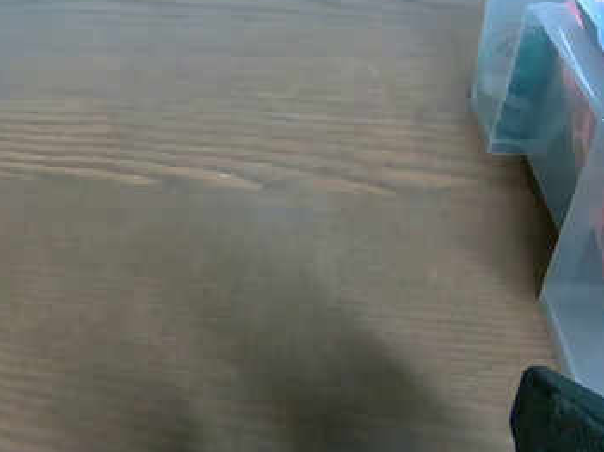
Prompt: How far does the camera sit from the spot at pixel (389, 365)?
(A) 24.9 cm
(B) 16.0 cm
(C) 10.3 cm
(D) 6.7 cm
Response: (A) 24.9 cm

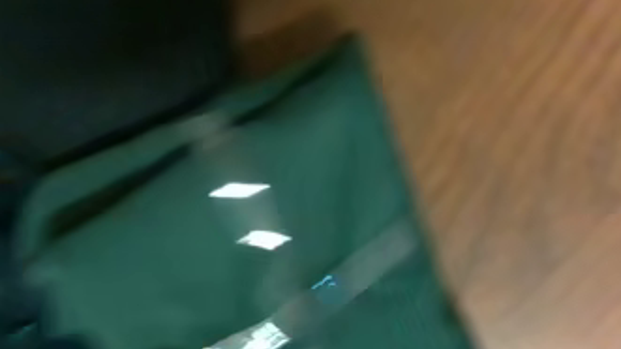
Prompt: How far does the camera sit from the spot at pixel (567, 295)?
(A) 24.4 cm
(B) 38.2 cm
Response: (A) 24.4 cm

